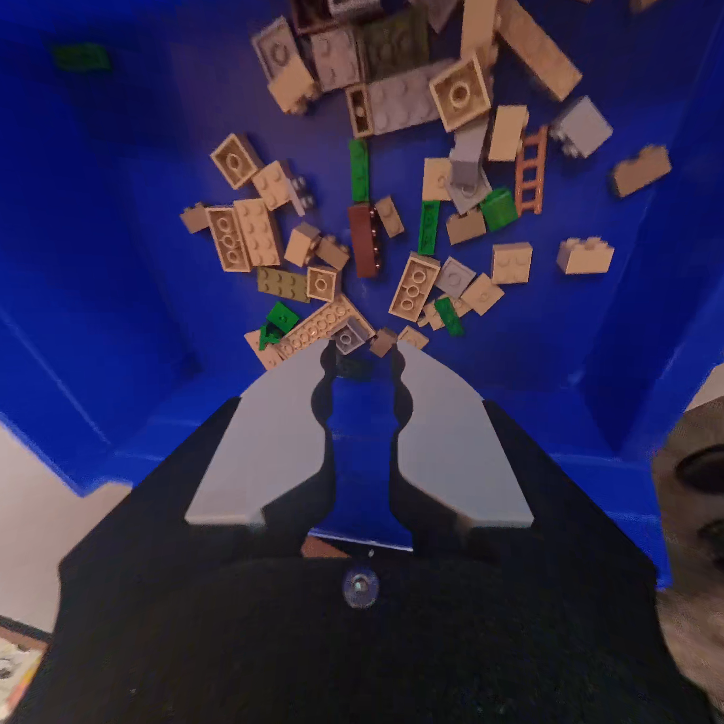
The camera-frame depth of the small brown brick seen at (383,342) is 19.0 cm.
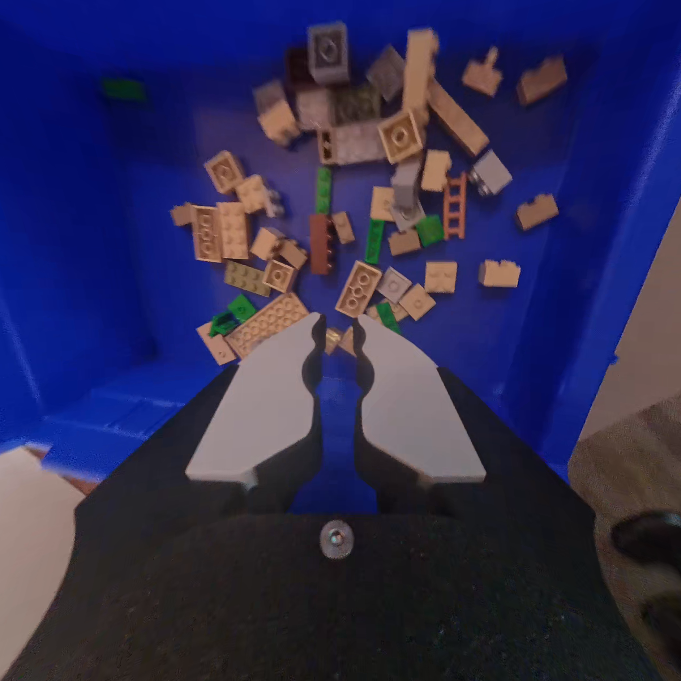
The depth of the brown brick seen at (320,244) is 16.2 cm.
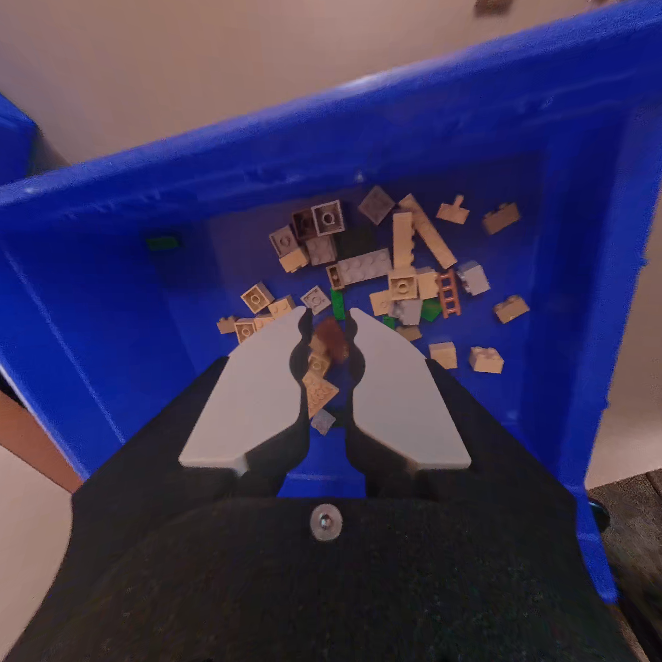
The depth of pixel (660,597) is 125.8 cm.
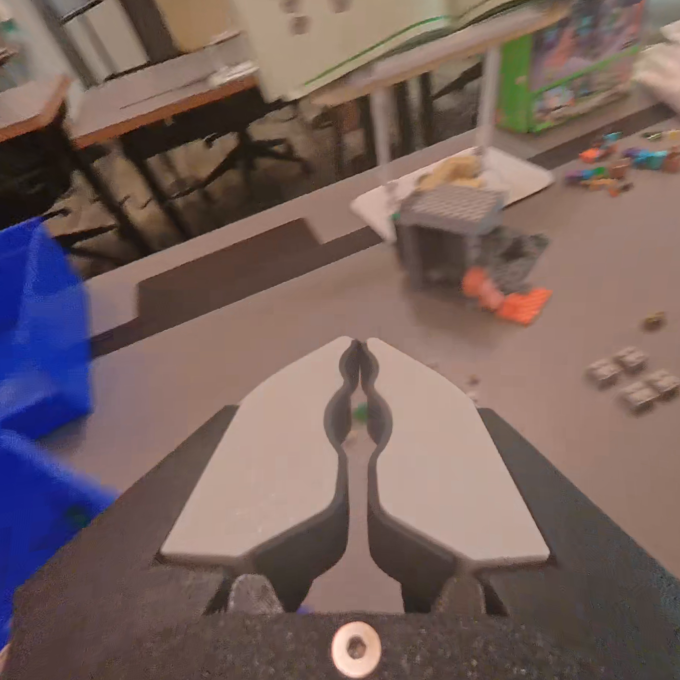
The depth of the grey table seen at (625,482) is 24.7 cm.
